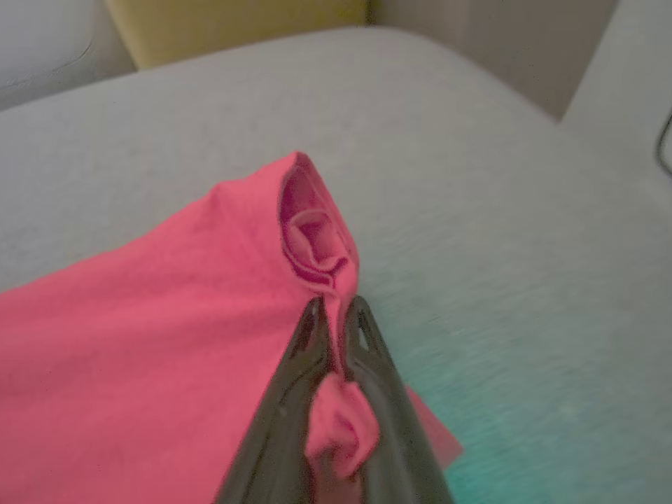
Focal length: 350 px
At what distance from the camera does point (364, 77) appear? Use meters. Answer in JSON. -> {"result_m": 0.283}
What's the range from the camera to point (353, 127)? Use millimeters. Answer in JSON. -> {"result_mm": 233}
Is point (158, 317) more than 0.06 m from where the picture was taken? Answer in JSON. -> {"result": true}
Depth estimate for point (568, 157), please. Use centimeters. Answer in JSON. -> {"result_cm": 21.0}
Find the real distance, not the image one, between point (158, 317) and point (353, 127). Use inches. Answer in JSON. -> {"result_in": 6.6}
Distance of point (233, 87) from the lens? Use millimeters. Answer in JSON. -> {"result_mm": 276}
